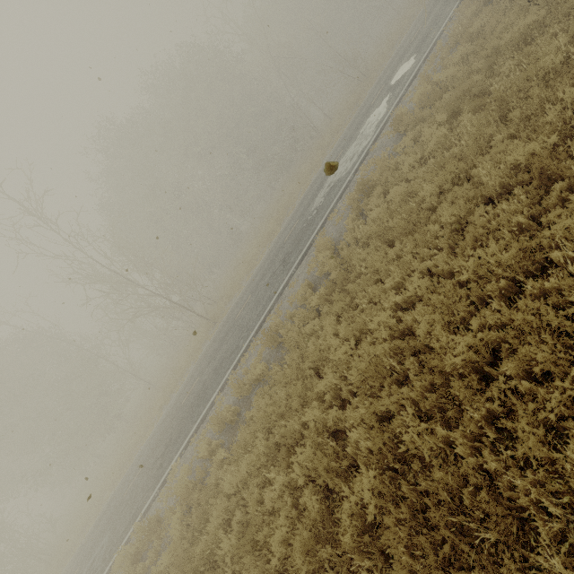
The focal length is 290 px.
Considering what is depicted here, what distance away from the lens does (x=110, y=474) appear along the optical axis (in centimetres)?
1950

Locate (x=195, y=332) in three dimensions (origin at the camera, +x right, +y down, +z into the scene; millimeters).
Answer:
(-1229, 606, 3838)

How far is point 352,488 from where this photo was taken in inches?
158

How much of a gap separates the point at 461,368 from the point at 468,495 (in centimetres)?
134

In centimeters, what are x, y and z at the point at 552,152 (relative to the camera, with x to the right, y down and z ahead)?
(410, -207, 444)

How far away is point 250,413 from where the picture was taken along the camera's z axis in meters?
8.20

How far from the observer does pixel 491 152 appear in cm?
554

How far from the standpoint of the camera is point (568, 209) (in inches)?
148

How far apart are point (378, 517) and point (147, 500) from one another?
11218 mm

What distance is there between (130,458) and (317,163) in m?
24.7

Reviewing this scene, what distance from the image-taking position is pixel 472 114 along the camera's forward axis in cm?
712

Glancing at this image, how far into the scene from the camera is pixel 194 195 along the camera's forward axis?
1128 inches

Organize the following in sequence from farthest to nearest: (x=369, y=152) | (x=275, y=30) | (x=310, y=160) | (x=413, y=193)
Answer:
(x=275, y=30), (x=310, y=160), (x=369, y=152), (x=413, y=193)

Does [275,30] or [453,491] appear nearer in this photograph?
[453,491]

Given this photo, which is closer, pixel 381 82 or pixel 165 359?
pixel 381 82

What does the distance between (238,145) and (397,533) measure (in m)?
32.6

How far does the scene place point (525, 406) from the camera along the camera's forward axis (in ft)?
9.85

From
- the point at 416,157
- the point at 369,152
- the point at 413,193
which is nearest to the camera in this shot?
the point at 413,193

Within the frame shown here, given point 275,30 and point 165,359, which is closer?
point 165,359

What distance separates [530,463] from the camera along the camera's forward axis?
294cm

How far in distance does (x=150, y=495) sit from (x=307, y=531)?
9975 millimetres

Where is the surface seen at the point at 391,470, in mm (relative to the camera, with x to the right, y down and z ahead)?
(1476, 2591, 4055)

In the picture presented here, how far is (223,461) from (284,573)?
12.5ft
